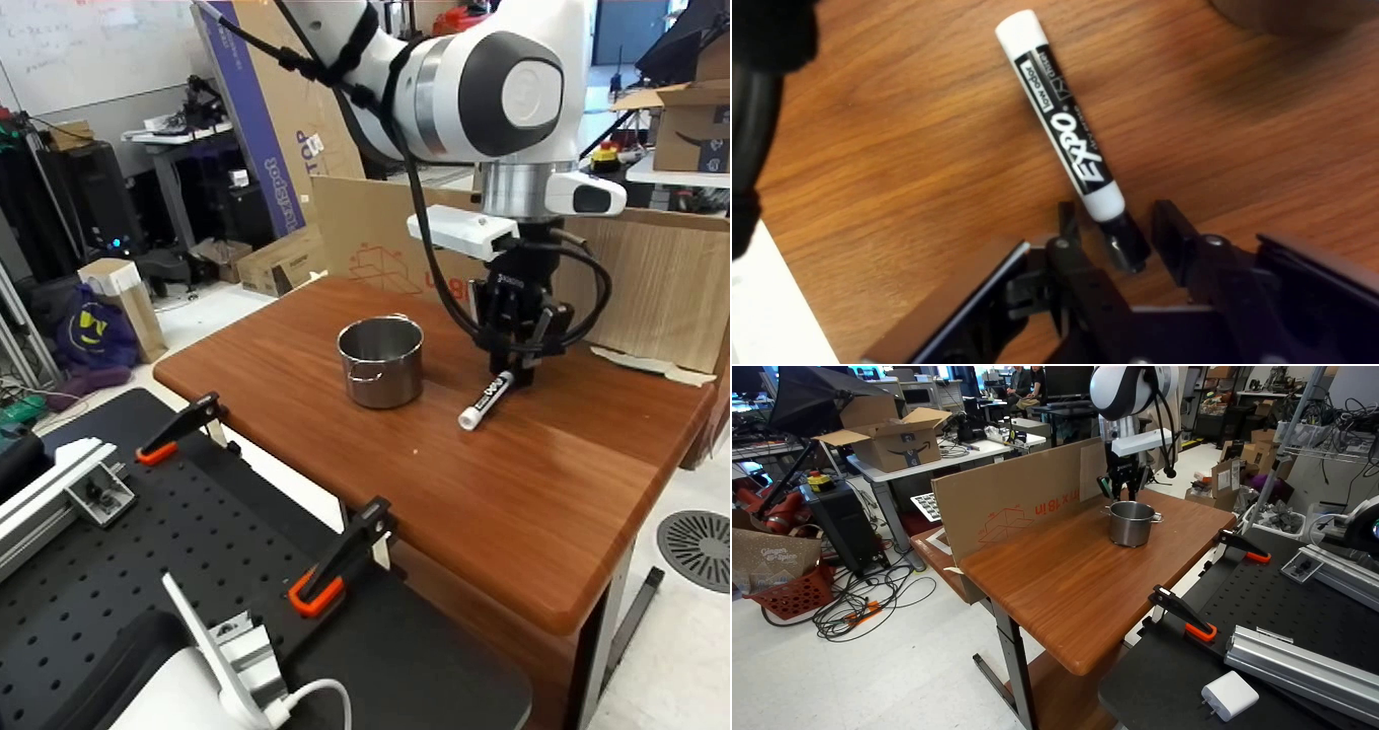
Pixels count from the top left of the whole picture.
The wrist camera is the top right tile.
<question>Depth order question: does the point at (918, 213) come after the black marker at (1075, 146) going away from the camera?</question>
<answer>yes</answer>
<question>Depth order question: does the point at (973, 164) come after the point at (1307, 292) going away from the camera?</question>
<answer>yes</answer>
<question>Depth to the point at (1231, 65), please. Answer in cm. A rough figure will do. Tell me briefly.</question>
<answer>About 16cm.</answer>
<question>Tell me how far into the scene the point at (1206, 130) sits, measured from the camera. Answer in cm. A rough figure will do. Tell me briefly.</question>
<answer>16cm or so.</answer>
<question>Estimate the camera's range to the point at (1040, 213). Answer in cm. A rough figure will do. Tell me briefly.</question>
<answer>About 18cm.</answer>
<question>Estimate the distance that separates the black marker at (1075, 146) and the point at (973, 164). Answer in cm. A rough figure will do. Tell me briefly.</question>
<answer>Best guess: 5cm.</answer>
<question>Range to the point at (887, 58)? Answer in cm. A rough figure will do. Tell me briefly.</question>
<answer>17cm or so.</answer>
